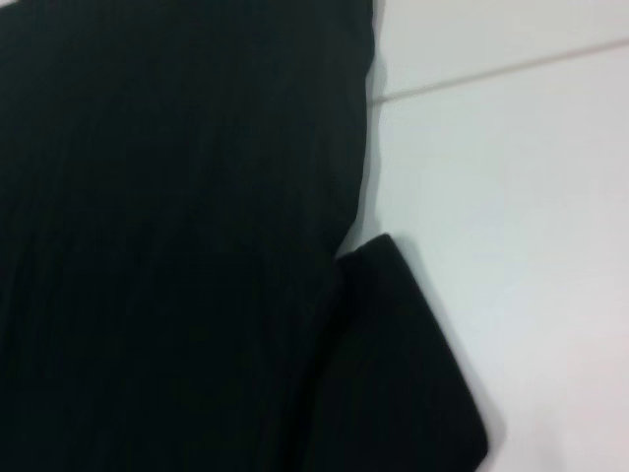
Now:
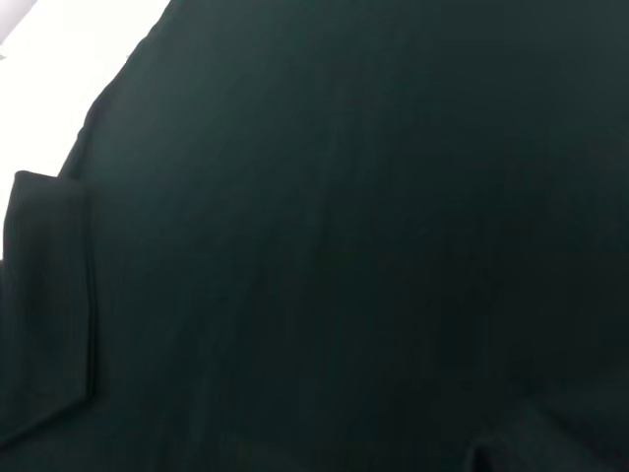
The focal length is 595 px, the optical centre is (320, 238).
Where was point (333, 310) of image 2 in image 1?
[18, 412]
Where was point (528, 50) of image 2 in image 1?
[154, 147]
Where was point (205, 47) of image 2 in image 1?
out of view
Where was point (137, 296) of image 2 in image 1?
out of view
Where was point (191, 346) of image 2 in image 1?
out of view
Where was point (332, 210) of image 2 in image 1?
[14, 322]
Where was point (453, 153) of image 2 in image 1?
[105, 245]
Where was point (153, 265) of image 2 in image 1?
out of view
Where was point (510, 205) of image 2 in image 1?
[146, 277]
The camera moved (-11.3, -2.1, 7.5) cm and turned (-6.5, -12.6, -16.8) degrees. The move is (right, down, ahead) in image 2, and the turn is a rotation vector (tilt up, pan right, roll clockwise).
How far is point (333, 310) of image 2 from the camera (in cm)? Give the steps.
Same point in image 1: (18, 412)
Lens distortion: small
Without the rotation = (18, 412) rotated by (6.5, 12.6, 16.8) degrees = (147, 264)
Disparity in x = 147 - 333 = -186 px
Pixels from centre = 147 - 320 = -173 px
Depth = (focal length * move right - pixels from centre * move ahead) / disparity = (595 * (-11.3) - (-173) * 7.5) / (-186) = (-6723.5 - (-1297.5)) / (-186) = -5426 / (-186) = 29.2 cm
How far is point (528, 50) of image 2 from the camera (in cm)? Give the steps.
Same point in image 1: (154, 147)
Lens distortion: small
Without the rotation = (154, 147) rotated by (6.5, 12.6, 16.8) degrees = (327, 56)
Disparity in x = 327 - 528 = -201 px
Pixels from centre = 327 - 320 = 7 px
Depth = (focal length * move right - pixels from centre * move ahead) / disparity = (595 * (-11.3) - 7 * 7.5) / (-201) = (-6723.5 - 52.5) / (-201) = -6776 / (-201) = 33.7 cm
